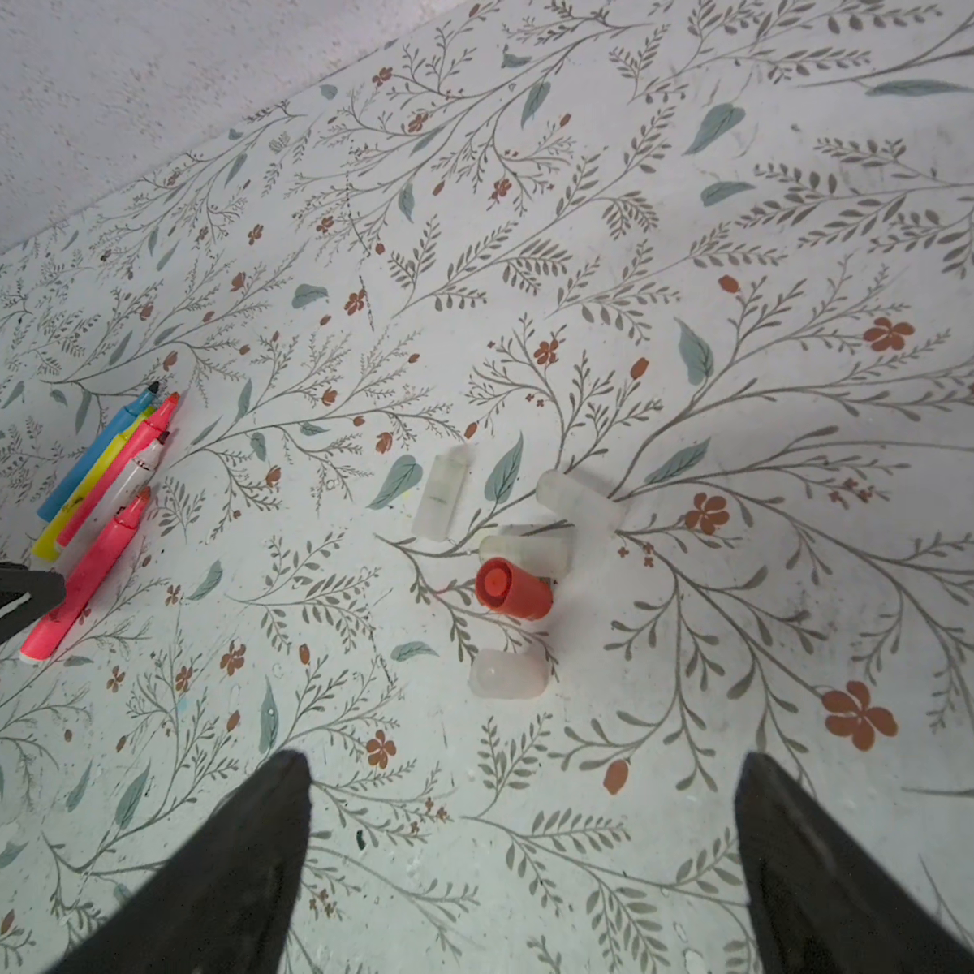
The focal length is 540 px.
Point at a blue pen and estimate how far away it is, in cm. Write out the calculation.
Position in the image: (135, 407)
Edges: (40, 518), (157, 381)
Apparent size = sqrt((157 - 40)^2 + (518 - 381)^2) = 180 px
True size ≈ 11.9 cm
Depth = focal length * true size / apparent size = 540 * 11.9 / 180 = 35.7 cm
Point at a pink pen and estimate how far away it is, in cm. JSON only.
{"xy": [119, 532], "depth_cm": 34.6}
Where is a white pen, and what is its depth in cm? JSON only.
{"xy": [135, 475], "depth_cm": 35.4}
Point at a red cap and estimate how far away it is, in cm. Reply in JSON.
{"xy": [509, 590], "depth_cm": 19.1}
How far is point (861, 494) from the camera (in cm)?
18.8
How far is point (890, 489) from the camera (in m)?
0.18
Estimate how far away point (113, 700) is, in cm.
30.9
